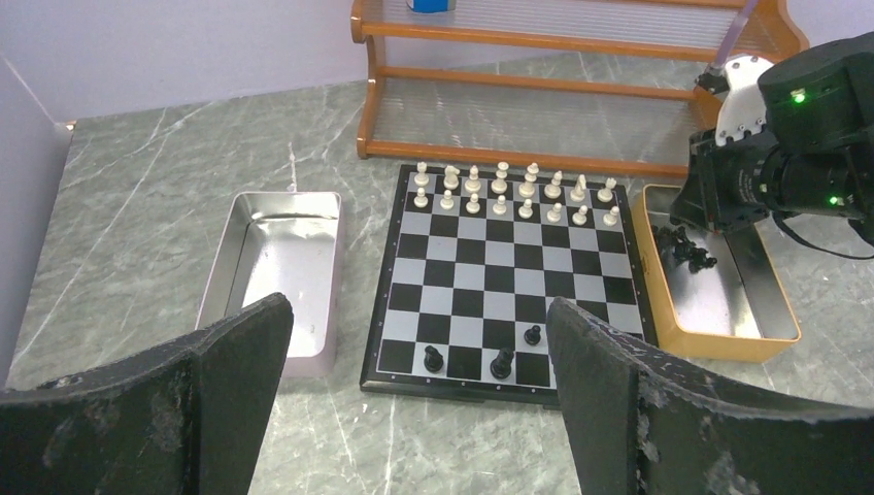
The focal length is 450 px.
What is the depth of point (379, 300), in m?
0.449
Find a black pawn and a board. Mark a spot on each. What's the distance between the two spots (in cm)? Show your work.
Black pawn: at (432, 355), depth: about 40.0 cm
Board: at (477, 270), depth: about 47.3 cm
Offset in the image plane: about 8.7 cm
Depth offset = 47.3 - 40.0 = 7.3 cm
Straight-line distance = sqrt(offset in the image plane^2 + depth offset^2) = sqrt(8.7^2 + 7.3^2) = 11.4 cm
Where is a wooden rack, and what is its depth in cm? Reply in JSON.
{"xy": [672, 30], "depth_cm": 52.0}
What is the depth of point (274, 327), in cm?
13.3
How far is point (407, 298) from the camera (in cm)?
45.0
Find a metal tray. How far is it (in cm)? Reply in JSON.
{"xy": [280, 248], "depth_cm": 50.2}
